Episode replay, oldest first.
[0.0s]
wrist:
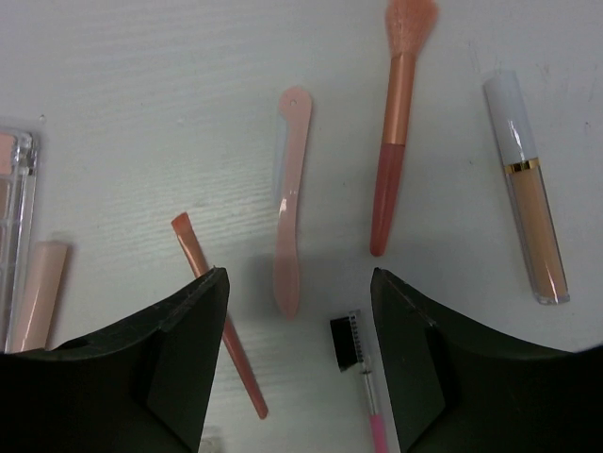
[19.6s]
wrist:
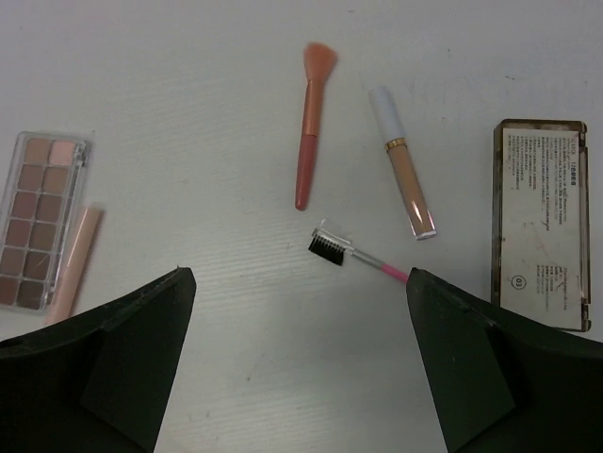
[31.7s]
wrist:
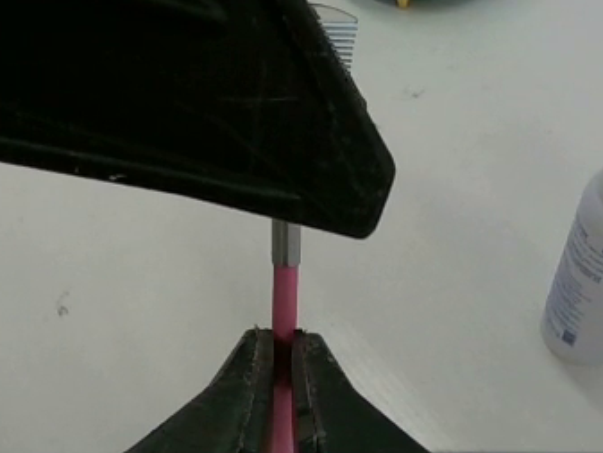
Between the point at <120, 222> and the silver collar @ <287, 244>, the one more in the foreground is the silver collar @ <287, 244>.
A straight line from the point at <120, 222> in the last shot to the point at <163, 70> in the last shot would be 38.5 centimetres long.
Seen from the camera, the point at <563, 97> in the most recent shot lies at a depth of 47.4 centimetres.
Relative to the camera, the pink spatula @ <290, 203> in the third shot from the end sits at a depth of 17.1 centimetres.
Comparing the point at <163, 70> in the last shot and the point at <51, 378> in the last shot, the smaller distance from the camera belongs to the point at <163, 70> in the last shot.
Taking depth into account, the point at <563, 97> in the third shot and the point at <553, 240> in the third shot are 11.3 centimetres apart.
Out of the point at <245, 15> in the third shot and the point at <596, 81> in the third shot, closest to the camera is the point at <245, 15> in the third shot.
